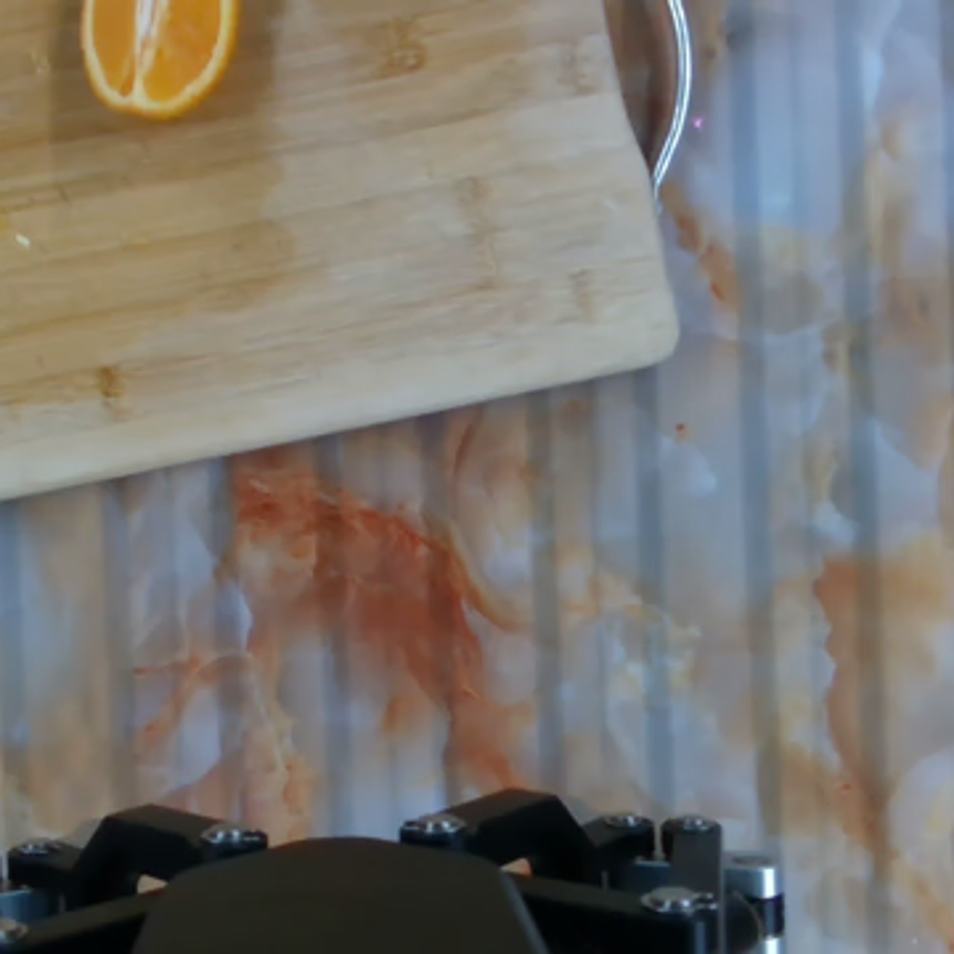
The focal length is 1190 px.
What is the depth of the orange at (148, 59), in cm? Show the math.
Real size ≈ 4.8 cm
Opposite edges: (86, 59), (229, 59)
Size in the image = 229 − 86 = 143 px
Distance from the camera = focal length × real size ÷ size in the image = 1190 × 4.8 ÷ 143 = 39.9 cm
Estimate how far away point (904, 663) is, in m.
0.452
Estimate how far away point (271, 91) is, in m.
0.426
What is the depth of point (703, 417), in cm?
44.9
